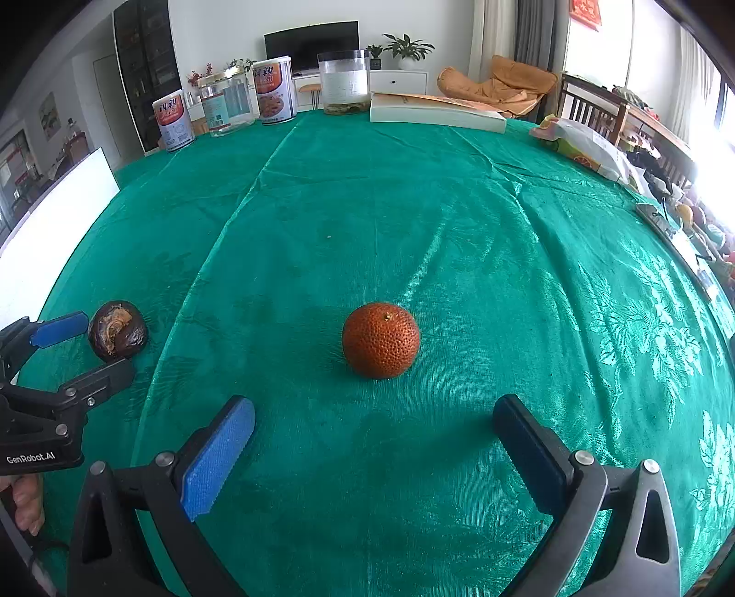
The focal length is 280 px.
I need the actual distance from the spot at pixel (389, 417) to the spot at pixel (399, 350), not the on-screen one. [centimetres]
2.9
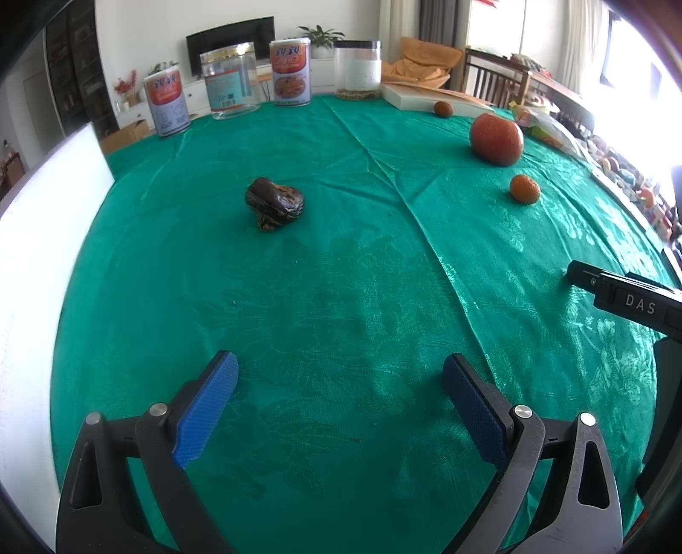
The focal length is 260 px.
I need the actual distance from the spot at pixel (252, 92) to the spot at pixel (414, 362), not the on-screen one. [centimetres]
44.7
